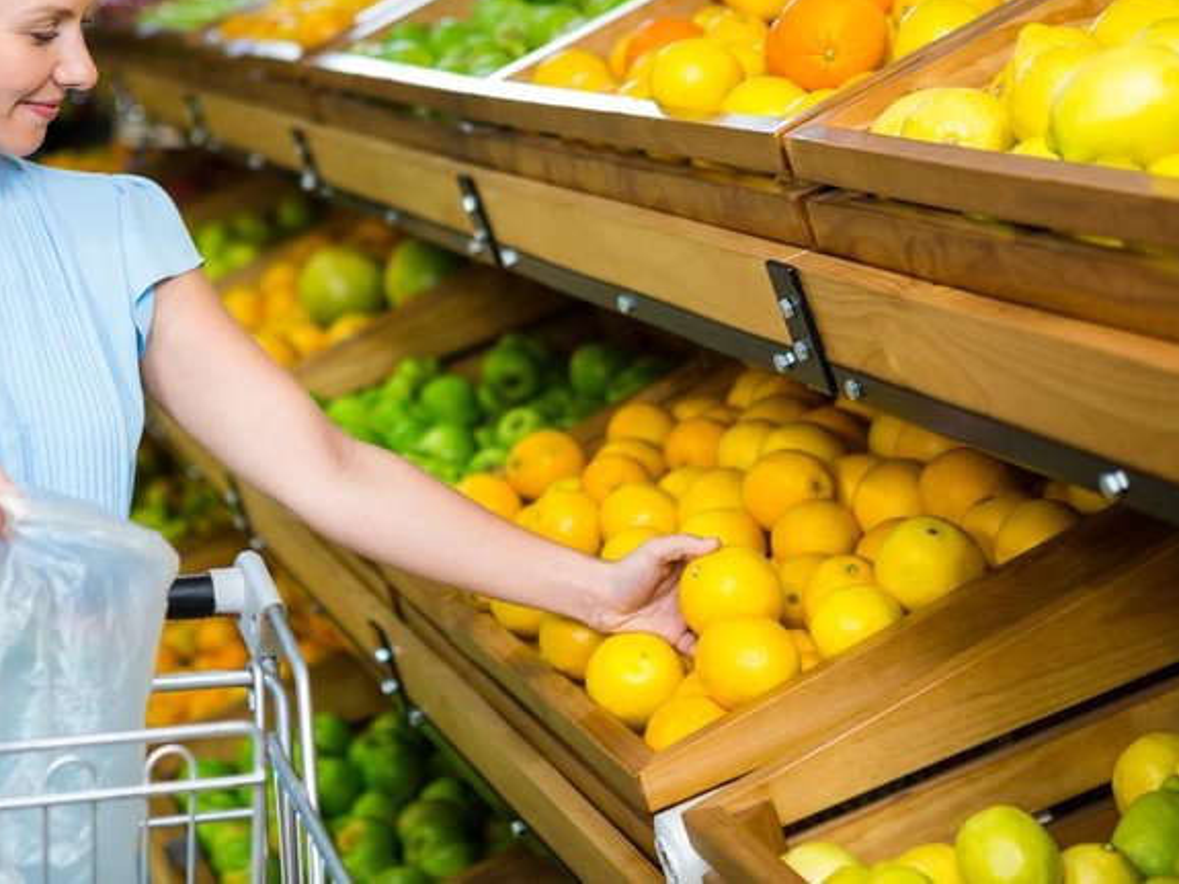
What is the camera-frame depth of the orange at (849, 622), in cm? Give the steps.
Edge pixels: (810, 640), (892, 597)
Physical span across the line of sight ≈ 8.4 cm
Apparent span = √((892 − 810)² + (640 − 597)²) = 93 px
Focal length ≈ 1930 px
Depth = focal length × physical span ÷ apparent span = 1930 × 8.4 ÷ 93 = 174.3 cm
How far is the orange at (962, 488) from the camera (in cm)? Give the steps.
Edge pixels: (923, 511), (1006, 465)
Physical span across the line of sight ≈ 9.2 cm
Apparent span = √((1006 − 923)² + (511 − 465)²) = 95 px
Depth = focal length × physical span ÷ apparent span = 1930 × 9.2 ÷ 95 = 186.9 cm
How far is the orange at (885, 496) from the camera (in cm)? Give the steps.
Edge pixels: (885, 459), (885, 523)
Physical span across the line of sight ≈ 6.5 cm
Apparent span = 523 − 459 = 64 px
Depth = focal length × physical span ÷ apparent span = 1930 × 6.5 ÷ 64 = 196.0 cm
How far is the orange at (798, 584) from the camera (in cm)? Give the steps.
Edge pixels: (817, 552), (787, 626)
Physical span across the line of sight ≈ 7.9 cm
Apparent span = √((817 − 787)² + (626 − 552)²) = 80 px
Depth = focal length × physical span ÷ apparent span = 1930 × 7.9 ÷ 80 = 190.6 cm
